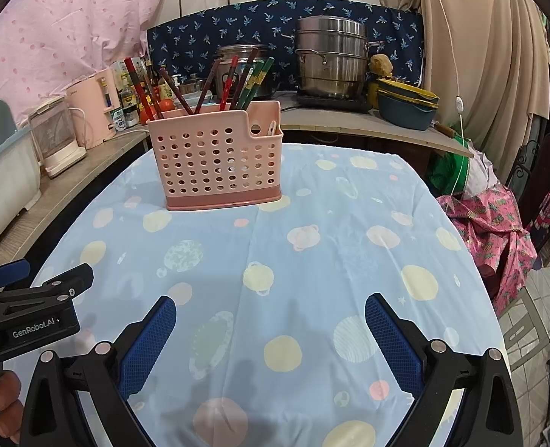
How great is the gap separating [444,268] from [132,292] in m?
0.40

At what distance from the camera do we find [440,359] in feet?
0.17

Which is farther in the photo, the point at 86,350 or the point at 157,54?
the point at 157,54

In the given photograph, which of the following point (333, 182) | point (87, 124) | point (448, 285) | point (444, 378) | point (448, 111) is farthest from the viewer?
point (448, 111)

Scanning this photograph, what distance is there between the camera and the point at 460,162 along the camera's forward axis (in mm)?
661

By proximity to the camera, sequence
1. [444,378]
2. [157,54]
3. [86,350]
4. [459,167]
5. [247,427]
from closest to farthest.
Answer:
[444,378], [247,427], [86,350], [459,167], [157,54]

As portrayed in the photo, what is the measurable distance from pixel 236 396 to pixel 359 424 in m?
0.11

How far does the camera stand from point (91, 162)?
1.476 feet

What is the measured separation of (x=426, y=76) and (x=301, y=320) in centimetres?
118.7

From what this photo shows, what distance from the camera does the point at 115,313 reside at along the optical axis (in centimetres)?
20.5

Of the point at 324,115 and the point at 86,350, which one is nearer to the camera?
the point at 86,350

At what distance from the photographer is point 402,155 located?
713 millimetres

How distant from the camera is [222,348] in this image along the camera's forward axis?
189mm

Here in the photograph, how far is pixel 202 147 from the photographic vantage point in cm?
29.0

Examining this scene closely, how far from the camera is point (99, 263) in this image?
259 mm

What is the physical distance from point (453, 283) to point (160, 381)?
13.71 inches

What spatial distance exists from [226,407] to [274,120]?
1.200 feet

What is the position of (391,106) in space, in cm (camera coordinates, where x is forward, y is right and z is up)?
(64.5, 38.9, 39.7)

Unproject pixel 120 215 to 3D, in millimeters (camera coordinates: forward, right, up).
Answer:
(332, -258, 15)

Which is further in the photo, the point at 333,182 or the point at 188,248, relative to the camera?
the point at 333,182

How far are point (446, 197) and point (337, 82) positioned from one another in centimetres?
59.1

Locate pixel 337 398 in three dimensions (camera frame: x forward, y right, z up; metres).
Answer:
(0.151, 0.053, -0.145)

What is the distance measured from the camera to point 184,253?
0.908 ft
